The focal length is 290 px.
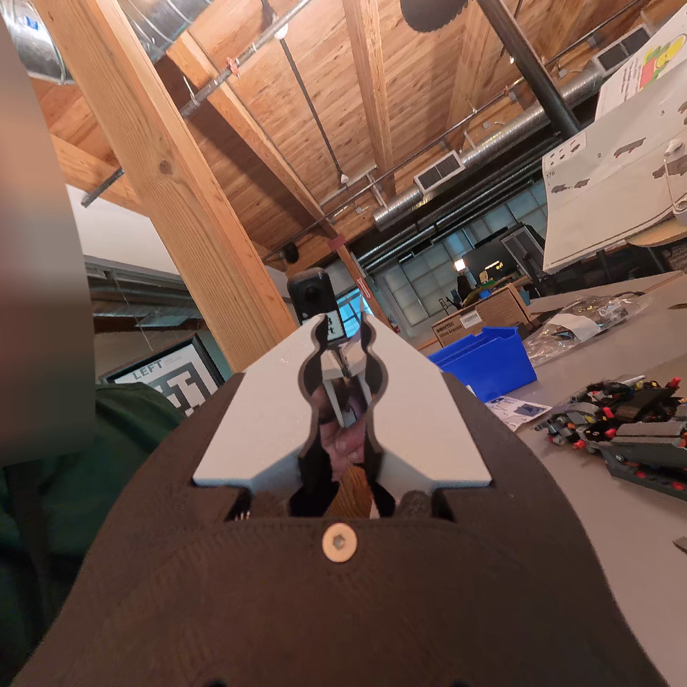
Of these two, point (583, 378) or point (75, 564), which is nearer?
point (75, 564)

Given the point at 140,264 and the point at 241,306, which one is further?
the point at 140,264

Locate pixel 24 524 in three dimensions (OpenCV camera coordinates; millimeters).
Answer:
(-261, 147, 235)

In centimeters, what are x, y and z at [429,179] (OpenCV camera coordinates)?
(133.5, -253.9, 445.1)

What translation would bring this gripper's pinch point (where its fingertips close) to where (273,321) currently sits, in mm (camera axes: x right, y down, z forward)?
(-187, -43, 613)

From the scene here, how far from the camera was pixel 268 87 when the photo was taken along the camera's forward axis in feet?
8.588

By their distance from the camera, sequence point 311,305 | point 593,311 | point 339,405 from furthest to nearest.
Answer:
point 593,311 > point 311,305 > point 339,405

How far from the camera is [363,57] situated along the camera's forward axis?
251.7cm

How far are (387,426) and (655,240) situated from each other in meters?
0.408

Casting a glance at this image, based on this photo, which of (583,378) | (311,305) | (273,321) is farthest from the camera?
(273,321)

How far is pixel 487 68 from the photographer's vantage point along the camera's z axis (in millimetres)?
3612

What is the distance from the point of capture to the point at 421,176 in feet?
14.666

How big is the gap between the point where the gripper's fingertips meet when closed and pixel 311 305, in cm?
15.7

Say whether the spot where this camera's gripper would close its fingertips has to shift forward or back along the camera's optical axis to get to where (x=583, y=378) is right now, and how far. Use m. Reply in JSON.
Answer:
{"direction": "forward", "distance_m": 0.291}

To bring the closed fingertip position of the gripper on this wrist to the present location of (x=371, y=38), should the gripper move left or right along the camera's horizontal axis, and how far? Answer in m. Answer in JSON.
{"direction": "right", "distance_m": 0.225}

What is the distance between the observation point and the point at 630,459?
23.6 centimetres

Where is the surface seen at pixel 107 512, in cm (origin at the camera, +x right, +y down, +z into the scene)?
(-23.3, 16.7, 28.4)

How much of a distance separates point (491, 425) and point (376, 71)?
3519 millimetres

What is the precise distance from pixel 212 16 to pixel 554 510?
3.153 meters

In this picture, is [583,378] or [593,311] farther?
[593,311]

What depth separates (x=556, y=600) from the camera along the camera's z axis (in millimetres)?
43

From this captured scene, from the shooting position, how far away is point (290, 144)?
3345 millimetres

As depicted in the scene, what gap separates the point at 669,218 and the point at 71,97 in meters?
3.146

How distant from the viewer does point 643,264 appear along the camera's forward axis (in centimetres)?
219.6

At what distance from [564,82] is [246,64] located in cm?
477.2

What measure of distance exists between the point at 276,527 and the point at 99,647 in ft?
0.084

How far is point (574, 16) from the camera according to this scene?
3.363 meters
